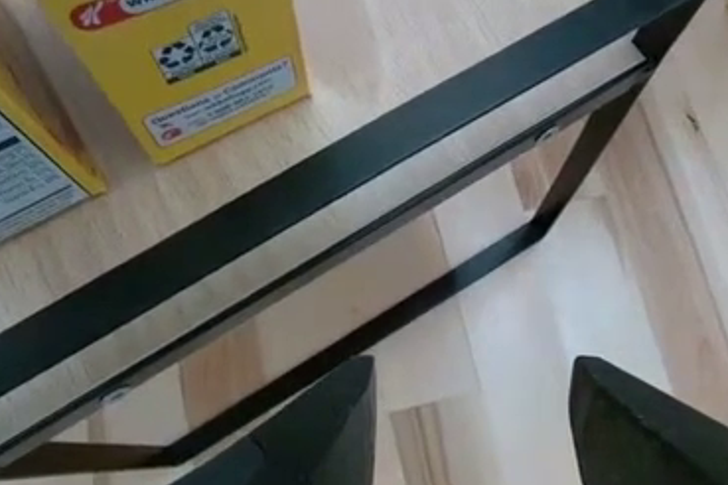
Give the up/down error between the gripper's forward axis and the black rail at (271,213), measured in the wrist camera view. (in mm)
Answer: up by 24
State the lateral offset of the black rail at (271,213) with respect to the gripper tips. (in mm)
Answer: left by 39
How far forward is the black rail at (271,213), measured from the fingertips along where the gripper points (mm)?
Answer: 24
